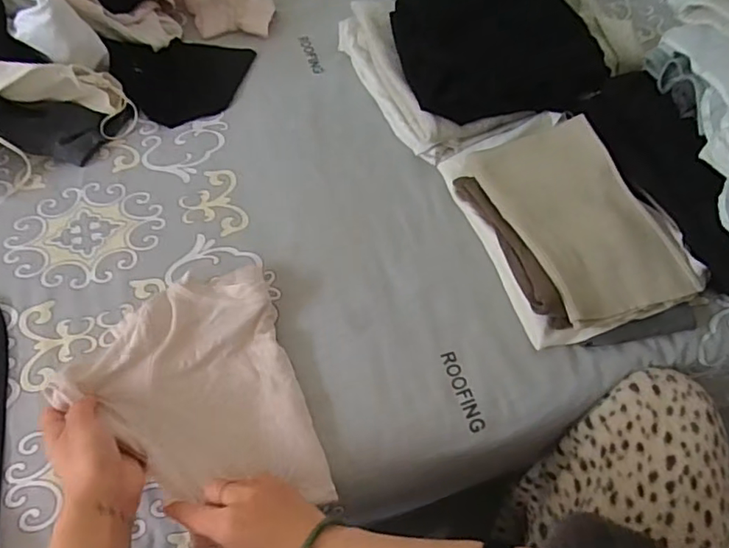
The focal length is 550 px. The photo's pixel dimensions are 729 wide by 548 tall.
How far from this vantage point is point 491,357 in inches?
22.65

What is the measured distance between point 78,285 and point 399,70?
1.564 feet

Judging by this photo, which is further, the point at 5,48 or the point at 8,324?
the point at 5,48

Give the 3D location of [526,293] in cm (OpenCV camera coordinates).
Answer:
(16.9, 2.0, 56.6)

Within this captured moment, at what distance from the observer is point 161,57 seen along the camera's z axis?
2.591 ft

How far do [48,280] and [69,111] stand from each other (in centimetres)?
23.0

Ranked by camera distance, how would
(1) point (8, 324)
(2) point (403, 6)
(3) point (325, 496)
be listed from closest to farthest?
(3) point (325, 496) < (1) point (8, 324) < (2) point (403, 6)

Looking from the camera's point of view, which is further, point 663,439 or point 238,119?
point 238,119

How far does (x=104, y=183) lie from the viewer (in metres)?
0.698

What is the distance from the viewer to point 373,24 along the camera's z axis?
76.7 cm

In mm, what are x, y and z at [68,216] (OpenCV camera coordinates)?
(-359, -69, 671)

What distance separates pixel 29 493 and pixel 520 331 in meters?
0.500

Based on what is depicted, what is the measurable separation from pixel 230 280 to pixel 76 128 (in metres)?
0.310

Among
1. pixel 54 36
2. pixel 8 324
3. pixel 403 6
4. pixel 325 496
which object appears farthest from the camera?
pixel 403 6

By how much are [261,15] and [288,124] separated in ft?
0.713

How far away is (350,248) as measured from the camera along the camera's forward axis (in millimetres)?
641

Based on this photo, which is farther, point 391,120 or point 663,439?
point 391,120

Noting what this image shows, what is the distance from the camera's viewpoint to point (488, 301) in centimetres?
60.8

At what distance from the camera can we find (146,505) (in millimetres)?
498

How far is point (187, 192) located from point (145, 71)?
20.4 cm

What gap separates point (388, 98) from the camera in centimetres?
74.8

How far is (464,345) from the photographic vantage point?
1.903ft

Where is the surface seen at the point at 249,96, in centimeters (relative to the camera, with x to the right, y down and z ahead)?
(-16.1, -24.9, 77.7)
